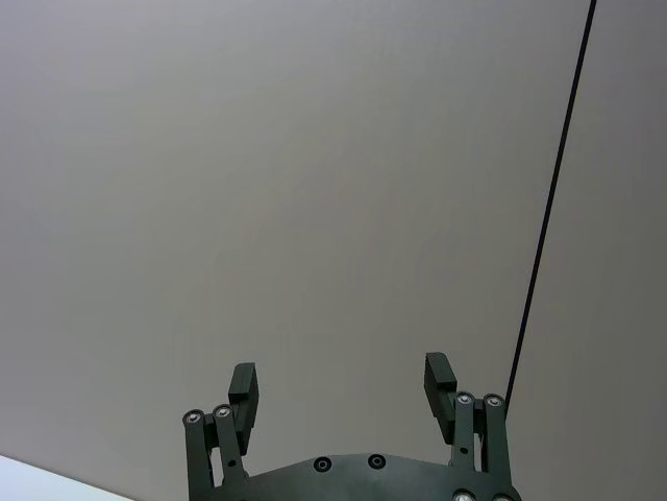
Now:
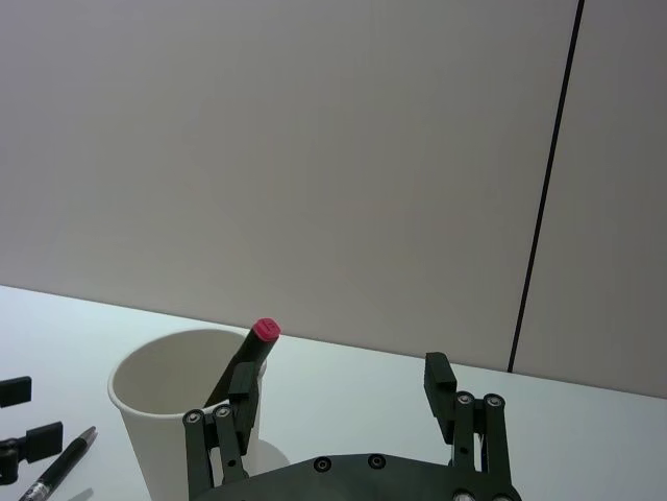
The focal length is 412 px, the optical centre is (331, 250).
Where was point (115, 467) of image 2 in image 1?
out of view
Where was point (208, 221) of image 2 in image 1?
[160, 390]
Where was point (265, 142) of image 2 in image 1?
[233, 325]
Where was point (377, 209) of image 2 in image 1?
[338, 411]
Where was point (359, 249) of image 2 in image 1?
[313, 448]
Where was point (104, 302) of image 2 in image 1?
[20, 454]
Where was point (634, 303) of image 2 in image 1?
out of view
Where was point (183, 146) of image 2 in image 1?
[149, 312]
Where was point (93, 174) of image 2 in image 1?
[46, 320]
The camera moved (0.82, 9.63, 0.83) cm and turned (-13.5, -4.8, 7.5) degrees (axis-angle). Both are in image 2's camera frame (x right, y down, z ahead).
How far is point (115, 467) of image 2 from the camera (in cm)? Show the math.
Same point in image 1: out of view, so can't triangulate
Depth by eye ~ 33.9 cm
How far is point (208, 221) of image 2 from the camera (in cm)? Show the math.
Same point in image 1: (160, 390)
Lens distortion: small
Without the rotation = (160, 390) rotated by (13.5, 4.8, -7.5) degrees = (219, 303)
Parallax in y = 303 - 221 = 82 px
Pixels from centre = 303 - 250 = 53 px
Depth = (focal length * move down - pixels from centre * move ahead) / parallax = (412 * 9.63 - 53 * 0.83) / 82 = (3967.56 - 43.99) / 82 = 3923.57 / 82 = 47.8 cm
